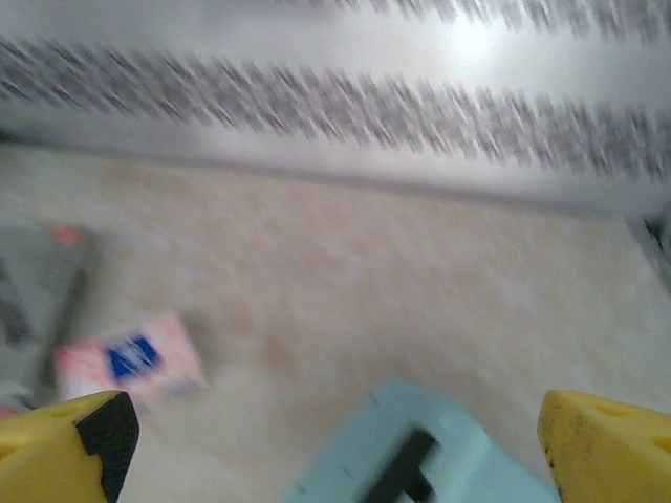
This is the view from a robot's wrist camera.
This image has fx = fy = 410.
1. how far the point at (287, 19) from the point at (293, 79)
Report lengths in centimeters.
~5.5 centimeters
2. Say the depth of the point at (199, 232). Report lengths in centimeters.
~38.9 centimeters
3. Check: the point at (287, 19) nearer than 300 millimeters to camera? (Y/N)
N
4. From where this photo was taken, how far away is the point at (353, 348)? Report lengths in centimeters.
~30.9 centimeters
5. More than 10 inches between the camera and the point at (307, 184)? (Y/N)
Y
